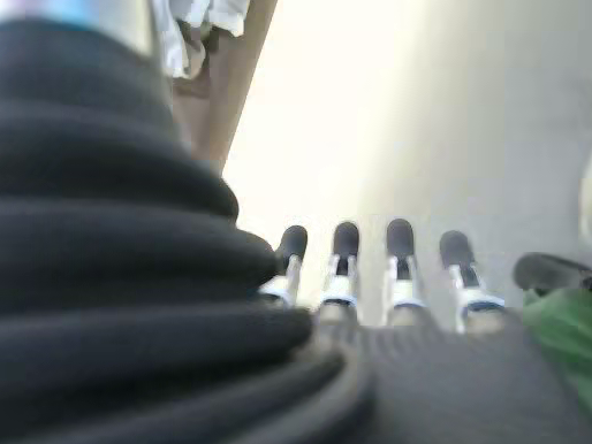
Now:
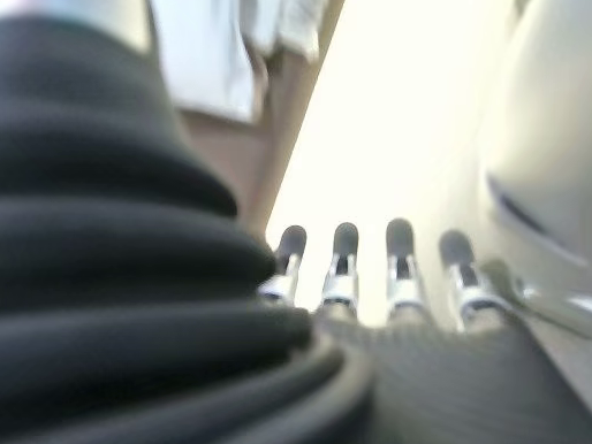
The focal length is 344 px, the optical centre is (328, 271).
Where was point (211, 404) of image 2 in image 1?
on the gripper
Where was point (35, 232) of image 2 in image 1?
on the gripper
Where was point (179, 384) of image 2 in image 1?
on the gripper
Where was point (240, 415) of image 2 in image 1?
on the gripper
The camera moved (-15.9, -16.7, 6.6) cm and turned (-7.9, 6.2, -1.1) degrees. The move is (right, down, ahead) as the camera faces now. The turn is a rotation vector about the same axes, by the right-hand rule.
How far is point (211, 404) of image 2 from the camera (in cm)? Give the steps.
Same point in image 1: it moves with the camera, so can't triangulate
Estimated depth ≈ 5.1 cm
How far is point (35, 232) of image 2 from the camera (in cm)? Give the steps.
Same point in image 1: it moves with the camera, so can't triangulate
Estimated depth ≈ 4.6 cm
